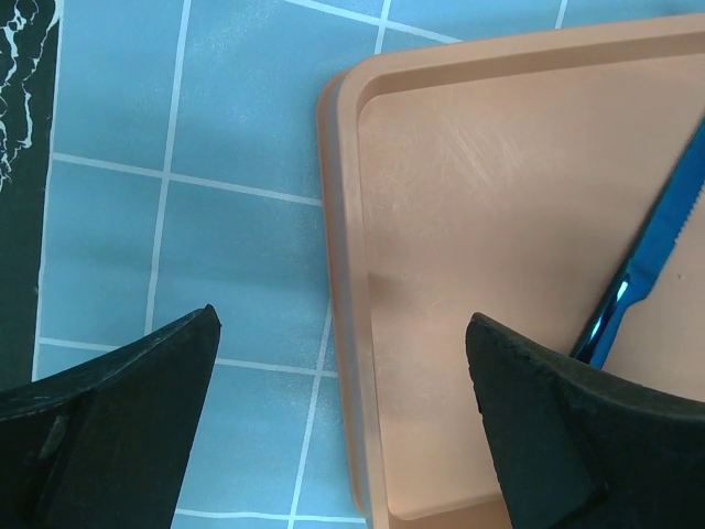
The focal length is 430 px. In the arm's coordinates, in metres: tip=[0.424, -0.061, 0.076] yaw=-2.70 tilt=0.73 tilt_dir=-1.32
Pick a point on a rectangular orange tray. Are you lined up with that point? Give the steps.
Rectangular orange tray: pixel (496, 170)
Spot straight below the gripper: (322, 288)
Offset right in the image ~ 0.077 m
Offset up in the image ~ 0.054 m
Image right, in the arm's axes = (cos(yaw), sin(yaw)) = (cos(-2.70), sin(-2.70)) = (-0.904, -0.427)
Image up, in the arm's axes = (-sin(yaw), cos(yaw)) = (0.427, -0.904)
Move = offset right * image right + offset up * image up = 0.077 * (-0.904, -0.427) + 0.054 * (0.427, -0.904) = (-0.047, -0.082) m
Goal = tip + move = (0.424, -0.061) + (-0.047, -0.082) = (0.377, -0.143) m
Length of the move = sqrt((-0.047)**2 + (-0.082)**2) = 0.095 m
Lined up (within 0.02 m)? 0.095 >= 0.02, so no
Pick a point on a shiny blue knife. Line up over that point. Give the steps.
Shiny blue knife: pixel (635, 278)
Spot straight below the gripper: (322, 288)
Offset right in the image ~ 0.151 m
Offset up in the image ~ 0.004 m
Image right, in the arm's axes = (cos(yaw), sin(yaw)) = (cos(-2.70), sin(-2.70)) = (-0.904, -0.427)
Image up, in the arm's axes = (-sin(yaw), cos(yaw)) = (0.427, -0.904)
Move = offset right * image right + offset up * image up = 0.151 * (-0.904, -0.427) + 0.004 * (0.427, -0.904) = (-0.135, -0.068) m
Goal = tip + move = (0.424, -0.061) + (-0.135, -0.068) = (0.289, -0.129) m
Length of the move = sqrt((-0.135)**2 + (-0.068)**2) = 0.151 m
Already lined up (within 0.02 m)? 0.151 >= 0.02, so no
